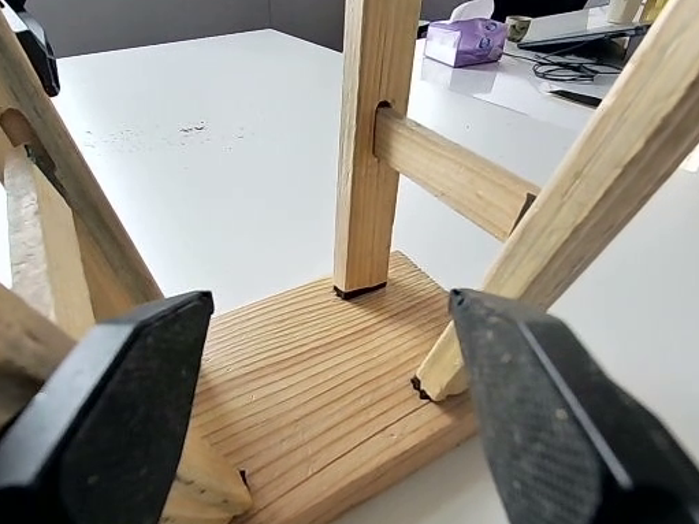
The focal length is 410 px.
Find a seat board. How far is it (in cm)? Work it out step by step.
Pixel: (313, 404)
Edges: (220, 315), (342, 513)
Apparent span = √((342 − 220)² + (513 − 315)²) = 233 px
Physical span ≈ 13.2 cm
Depth = focal length × physical span ÷ apparent span = 410 × 13.2 ÷ 233 = 23.2 cm
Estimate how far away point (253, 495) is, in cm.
17.7
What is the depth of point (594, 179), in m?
0.110
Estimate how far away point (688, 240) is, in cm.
36.6
